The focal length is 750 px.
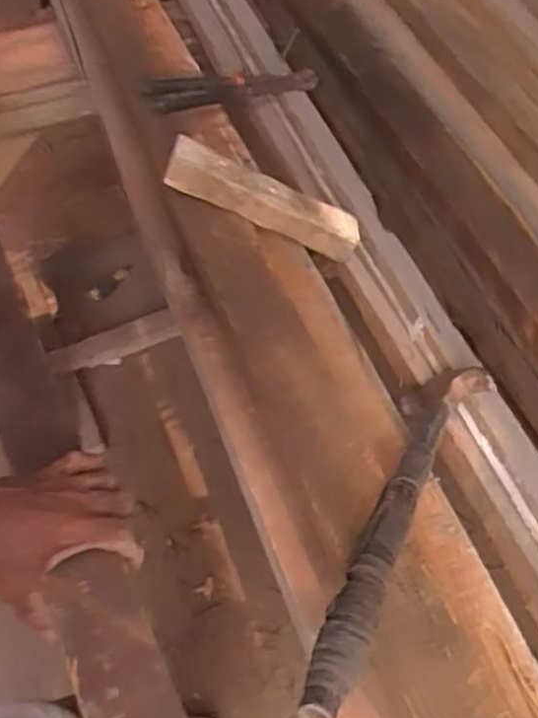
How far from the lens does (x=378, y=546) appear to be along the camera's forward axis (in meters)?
0.498

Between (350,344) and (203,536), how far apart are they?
2.693 ft

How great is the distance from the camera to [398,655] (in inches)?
19.67

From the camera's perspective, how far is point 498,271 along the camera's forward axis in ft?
2.171

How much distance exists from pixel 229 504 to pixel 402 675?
98.7 cm

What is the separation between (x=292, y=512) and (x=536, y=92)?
1.594ft

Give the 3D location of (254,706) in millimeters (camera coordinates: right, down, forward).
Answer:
(-20, 584, 1273)

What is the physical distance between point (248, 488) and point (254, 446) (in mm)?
36

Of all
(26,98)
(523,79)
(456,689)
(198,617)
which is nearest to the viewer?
(456,689)

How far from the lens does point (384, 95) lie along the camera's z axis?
0.836 meters

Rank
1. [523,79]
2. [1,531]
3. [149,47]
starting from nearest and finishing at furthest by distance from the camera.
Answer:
[1,531] → [523,79] → [149,47]

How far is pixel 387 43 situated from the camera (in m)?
0.861

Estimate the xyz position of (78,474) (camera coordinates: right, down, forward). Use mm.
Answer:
(-151, 93, 626)

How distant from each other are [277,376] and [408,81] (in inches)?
15.39

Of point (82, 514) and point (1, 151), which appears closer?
point (82, 514)

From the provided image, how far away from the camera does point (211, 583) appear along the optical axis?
4.570 ft

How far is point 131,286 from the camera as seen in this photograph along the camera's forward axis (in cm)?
171.3

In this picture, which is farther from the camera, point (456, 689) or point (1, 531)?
point (1, 531)

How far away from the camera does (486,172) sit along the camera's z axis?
0.746 meters

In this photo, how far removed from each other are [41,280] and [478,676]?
4.785ft

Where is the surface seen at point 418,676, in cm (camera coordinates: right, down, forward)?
(10.1, 21.2, 49.3)

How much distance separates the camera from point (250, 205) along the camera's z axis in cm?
74.4

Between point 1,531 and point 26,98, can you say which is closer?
point 1,531
